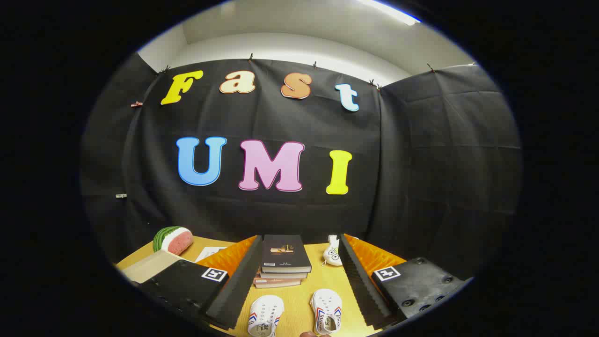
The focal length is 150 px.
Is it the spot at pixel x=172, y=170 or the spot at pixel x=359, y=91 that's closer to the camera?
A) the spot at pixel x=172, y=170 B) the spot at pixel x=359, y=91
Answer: A) the spot at pixel x=172, y=170
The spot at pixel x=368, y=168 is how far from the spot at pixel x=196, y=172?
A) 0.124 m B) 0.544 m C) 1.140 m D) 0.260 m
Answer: C) 1.140 m
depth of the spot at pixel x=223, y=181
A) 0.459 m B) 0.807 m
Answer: B) 0.807 m
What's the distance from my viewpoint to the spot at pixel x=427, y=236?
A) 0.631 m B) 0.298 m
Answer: A) 0.631 m
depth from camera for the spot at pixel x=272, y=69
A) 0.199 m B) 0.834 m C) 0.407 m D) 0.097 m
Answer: B) 0.834 m
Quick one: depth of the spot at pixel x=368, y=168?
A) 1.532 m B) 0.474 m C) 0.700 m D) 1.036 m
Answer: D) 1.036 m
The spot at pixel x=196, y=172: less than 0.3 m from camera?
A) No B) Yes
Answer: A) No
